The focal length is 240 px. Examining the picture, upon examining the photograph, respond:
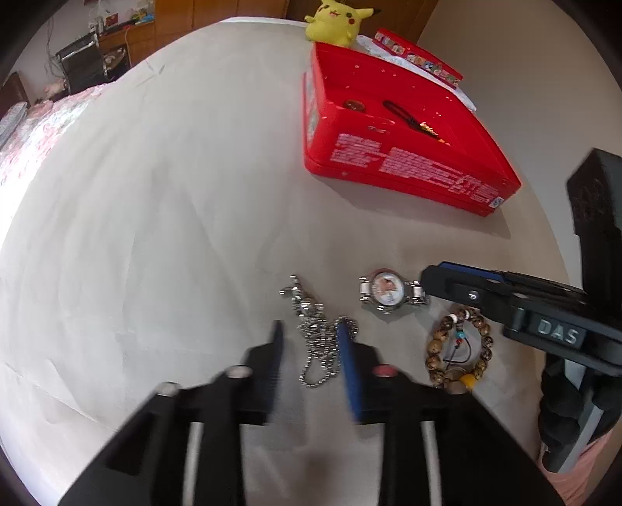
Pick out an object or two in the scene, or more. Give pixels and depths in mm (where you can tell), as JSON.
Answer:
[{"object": "flat red box", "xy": [418, 56]}, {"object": "silver watch", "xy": [386, 290], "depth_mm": 155}, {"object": "yellow plush toy", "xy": [334, 19]}, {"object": "silver ball chain", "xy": [317, 346]}, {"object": "wooden bead bracelet", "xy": [459, 352]}, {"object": "red tin", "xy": [408, 164], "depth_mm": 177}]

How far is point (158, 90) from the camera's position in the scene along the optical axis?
8.24 inches

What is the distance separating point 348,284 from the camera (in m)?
0.159

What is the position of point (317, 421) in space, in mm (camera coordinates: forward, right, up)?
(117, 4, -92)

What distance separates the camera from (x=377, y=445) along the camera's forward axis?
11.6 centimetres

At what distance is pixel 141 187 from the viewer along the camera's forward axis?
15.1cm

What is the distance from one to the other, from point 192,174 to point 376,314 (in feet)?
0.577

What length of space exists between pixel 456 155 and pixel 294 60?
0.346 m

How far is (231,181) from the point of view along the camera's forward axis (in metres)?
0.171

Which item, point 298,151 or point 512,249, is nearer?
point 298,151

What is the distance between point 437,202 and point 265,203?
6.95 inches

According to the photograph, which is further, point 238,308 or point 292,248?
point 292,248

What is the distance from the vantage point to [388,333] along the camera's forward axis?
0.150m

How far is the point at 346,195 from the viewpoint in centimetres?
19.1

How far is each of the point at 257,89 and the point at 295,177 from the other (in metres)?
0.170

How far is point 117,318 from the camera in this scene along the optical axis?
0.111m

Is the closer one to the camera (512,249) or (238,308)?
(238,308)

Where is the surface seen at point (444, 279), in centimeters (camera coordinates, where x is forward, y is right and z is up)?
(12.7, 8.1, -0.9)
